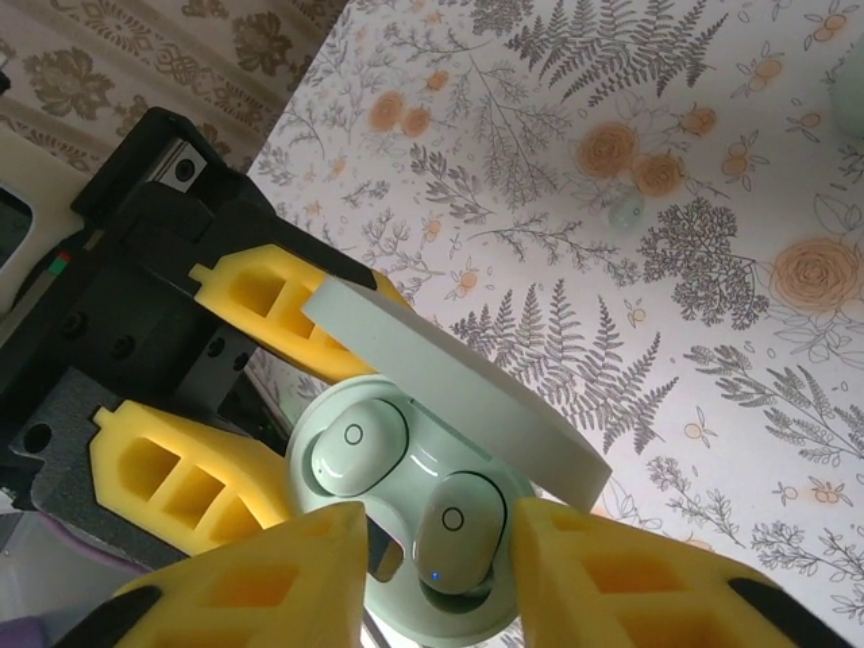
- To pick up the earbud at pixel (x=365, y=444), how wide is it across? Give it in centimetres. Round it.
- approximately 2 centimetres
- Of the charging case at pixel (x=475, y=421) and the earbud at pixel (x=365, y=444), which is a longer way from the camera?
- the earbud
